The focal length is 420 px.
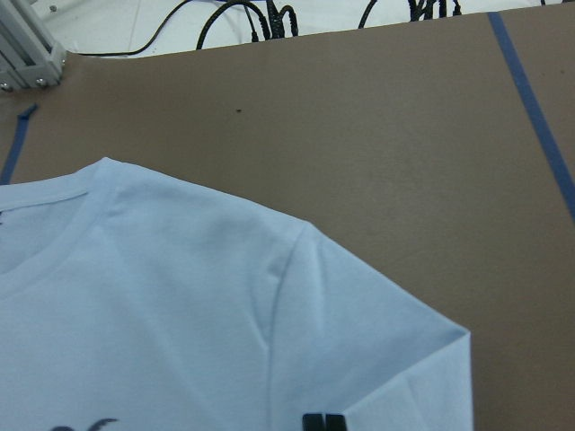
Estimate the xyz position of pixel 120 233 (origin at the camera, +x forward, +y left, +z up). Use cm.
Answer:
(28.7, 11.6, -1.3)

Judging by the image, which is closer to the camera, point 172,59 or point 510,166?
point 510,166

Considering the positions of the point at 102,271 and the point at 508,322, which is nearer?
the point at 508,322

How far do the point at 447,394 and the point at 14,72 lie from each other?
39.8cm

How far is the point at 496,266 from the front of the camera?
0.804 ft

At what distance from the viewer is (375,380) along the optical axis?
0.222 metres

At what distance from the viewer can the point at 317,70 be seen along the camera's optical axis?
343mm

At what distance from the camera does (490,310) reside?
23.3 cm

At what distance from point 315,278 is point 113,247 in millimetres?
139

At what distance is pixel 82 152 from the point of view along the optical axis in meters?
0.329

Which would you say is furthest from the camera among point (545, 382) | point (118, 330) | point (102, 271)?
point (102, 271)

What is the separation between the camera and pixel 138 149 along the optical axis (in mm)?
324

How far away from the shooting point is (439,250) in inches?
10.01

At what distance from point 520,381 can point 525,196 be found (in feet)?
0.377

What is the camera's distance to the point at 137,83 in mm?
361

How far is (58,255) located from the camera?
0.932 ft

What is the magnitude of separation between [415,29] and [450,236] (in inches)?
7.73

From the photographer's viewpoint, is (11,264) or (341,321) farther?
(11,264)

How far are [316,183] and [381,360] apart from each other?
12.3cm

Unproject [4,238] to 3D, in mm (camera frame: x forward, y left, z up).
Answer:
(297, 203, -17)

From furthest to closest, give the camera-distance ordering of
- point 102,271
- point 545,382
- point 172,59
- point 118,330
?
point 172,59, point 102,271, point 118,330, point 545,382

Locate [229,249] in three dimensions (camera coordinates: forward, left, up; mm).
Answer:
(271, 39, -23)

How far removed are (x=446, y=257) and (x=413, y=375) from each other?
3.20 inches
